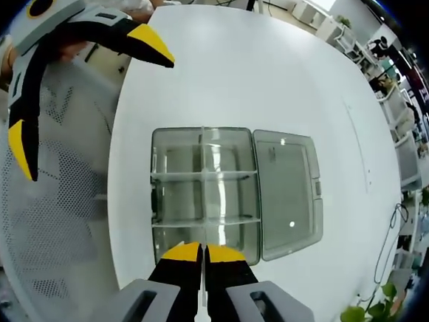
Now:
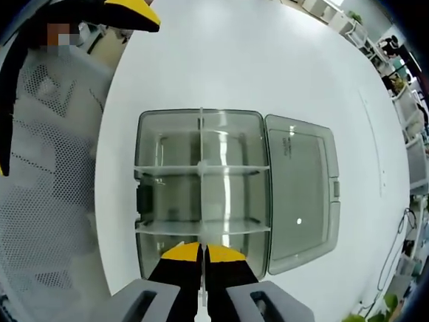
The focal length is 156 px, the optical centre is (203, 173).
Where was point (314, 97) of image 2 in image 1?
[298, 110]
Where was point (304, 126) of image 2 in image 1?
[287, 137]
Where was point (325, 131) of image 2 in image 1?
[307, 140]
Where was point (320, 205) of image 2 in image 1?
[304, 202]
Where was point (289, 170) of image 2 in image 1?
[275, 173]
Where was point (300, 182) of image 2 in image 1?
[285, 183]
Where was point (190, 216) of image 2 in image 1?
[193, 215]
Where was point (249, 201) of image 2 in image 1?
[242, 201]
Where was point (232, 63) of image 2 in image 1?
[225, 82]
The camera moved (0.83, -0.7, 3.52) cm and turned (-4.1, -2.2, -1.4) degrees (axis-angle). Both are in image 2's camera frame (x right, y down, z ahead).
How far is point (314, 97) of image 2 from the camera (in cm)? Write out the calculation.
In image 1: (298, 110)
Lens distortion: too large to triangulate
Depth ≈ 19.5 cm
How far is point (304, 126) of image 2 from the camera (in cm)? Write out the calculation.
In image 1: (287, 137)
Lens distortion: too large to triangulate
Depth ≈ 15.2 cm
